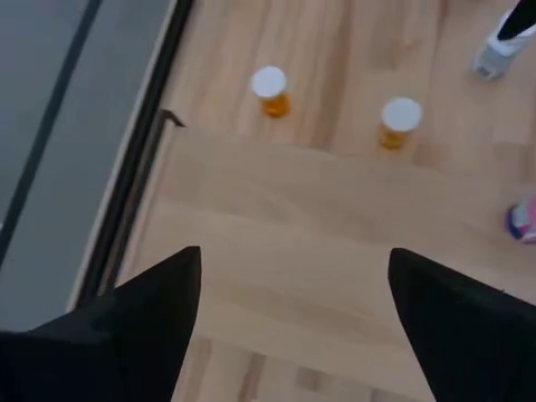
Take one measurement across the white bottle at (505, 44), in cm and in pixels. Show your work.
True span ≈ 3.9 cm
Edge pixels: (491, 33), (516, 54)
Span in the image = √((516 − 491)² + (54 − 33)²) = 33 px
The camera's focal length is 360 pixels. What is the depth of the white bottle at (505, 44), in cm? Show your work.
Distance = focal length × true span / span in the image = 360 × 3.9 / 33 = 42.5 cm
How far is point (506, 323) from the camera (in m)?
0.064
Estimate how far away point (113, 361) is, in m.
0.056
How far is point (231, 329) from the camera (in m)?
0.325
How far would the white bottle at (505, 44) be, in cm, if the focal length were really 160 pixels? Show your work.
Distance = focal length × true span / span in the image = 160 × 3.9 / 33 = 18.9 cm
